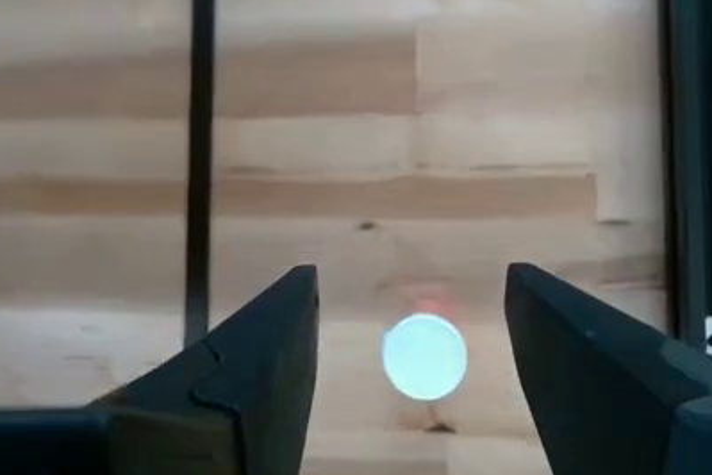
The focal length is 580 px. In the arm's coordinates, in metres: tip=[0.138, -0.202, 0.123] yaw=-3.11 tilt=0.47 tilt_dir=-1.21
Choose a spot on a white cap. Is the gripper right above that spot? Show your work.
White cap: at (423, 345)
Where the gripper would land: (445, 259)
Gap right in the image ≈ -0.006 m
Gap up in the image ≈ -0.026 m
Image right, in the arm's axes = (cos(yaw), sin(yaw)) = (cos(-3.11), sin(-3.11)) = (-1.000, -0.032)
Image up, in the arm's axes = (-sin(yaw), cos(yaw)) = (0.032, -1.000)
Move = gap right × image right + gap up × image up = -0.006 × (-1.000, -0.032) + (-0.026) × (0.032, -1.000) = (0.005, 0.026) m
Target = tip + move = (0.138, -0.202) + (0.005, 0.026) = (0.143, -0.176) m
Distance to move = √(0.005² + 0.026²) = 0.026 m
Lined up (within 0.02 m)? 0.026 ≥ 0.02, so no
